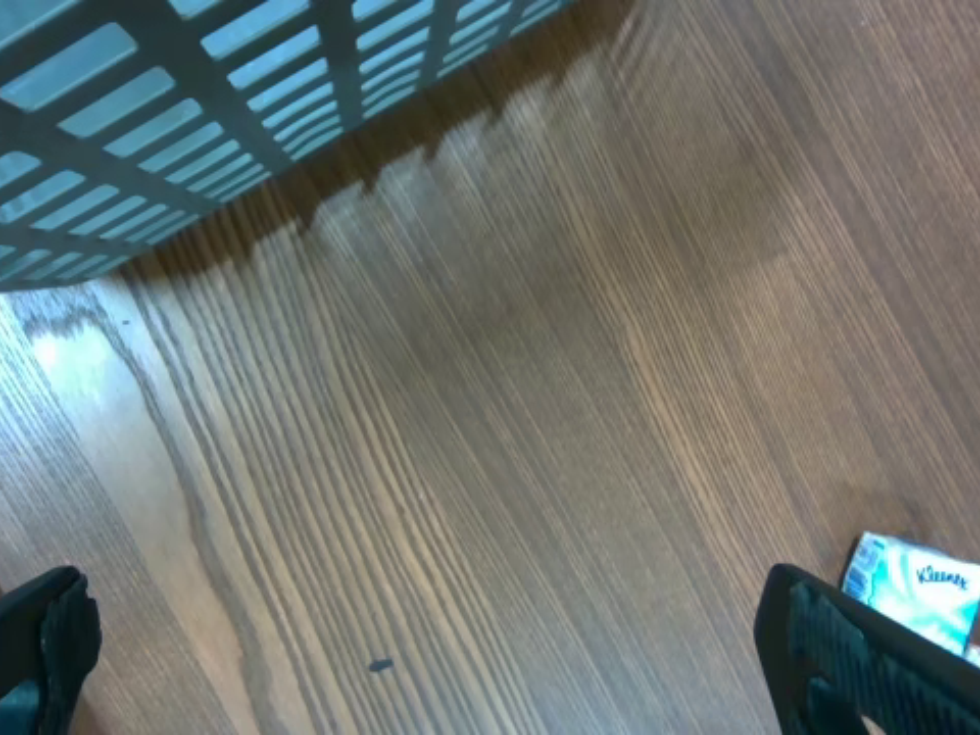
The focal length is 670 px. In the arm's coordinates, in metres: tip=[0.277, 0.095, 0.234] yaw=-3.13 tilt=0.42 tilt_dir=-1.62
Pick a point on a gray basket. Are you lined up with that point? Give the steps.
Gray basket: at (15, 133)
Going straight down, the gripper lands at: (413, 419)
Gap right in the image ≈ -0.085 m
Gap up in the image ≈ 0.081 m
Image right, in the arm's axes = (cos(yaw), sin(yaw)) = (cos(-3.13), sin(-3.13)) = (-1.000, -0.012)
Image up, in the arm's axes = (-sin(yaw), cos(yaw)) = (0.012, -1.000)
Move = gap right × image right + gap up × image up = -0.085 × (-1.000, -0.012) + 0.081 × (0.012, -1.000) = (0.086, -0.080) m
Goal = tip + move = (0.277, 0.095) + (0.086, -0.080) = (0.363, 0.015) m
Length of the move = √(0.086² + (-0.080)²) = 0.117 m
Lined up (within 0.02 m)? 0.117 ≥ 0.02, so no
